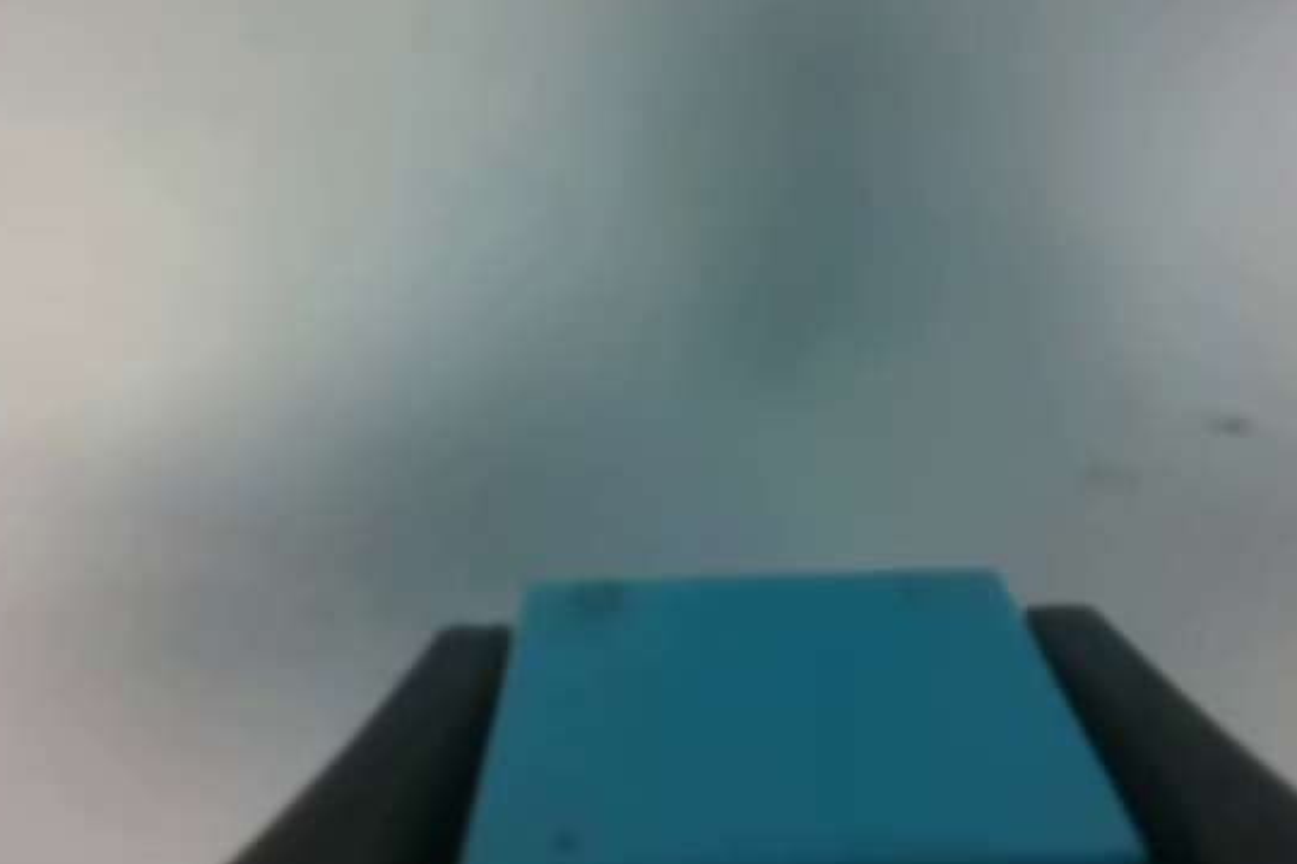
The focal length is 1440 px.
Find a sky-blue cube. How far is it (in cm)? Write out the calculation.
Pixel: (841, 737)
Endpoints: (492, 736), (1084, 736)
Span in the image = 1084 - 492 = 592 px
Physical span ≈ 3.9 cm
Depth = focal length · physical span / span in the image = 1440 · 3.9 / 592 = 9.5 cm
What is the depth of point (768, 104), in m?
0.165
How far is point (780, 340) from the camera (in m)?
0.168
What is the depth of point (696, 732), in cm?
9.6
